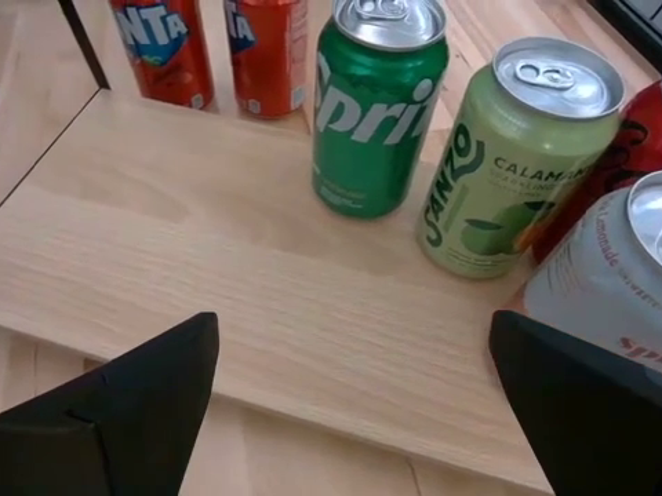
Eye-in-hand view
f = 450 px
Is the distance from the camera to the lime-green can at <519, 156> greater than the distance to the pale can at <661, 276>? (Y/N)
Y
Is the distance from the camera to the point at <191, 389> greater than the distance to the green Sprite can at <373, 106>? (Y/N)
N
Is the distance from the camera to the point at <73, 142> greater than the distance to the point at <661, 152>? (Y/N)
Y
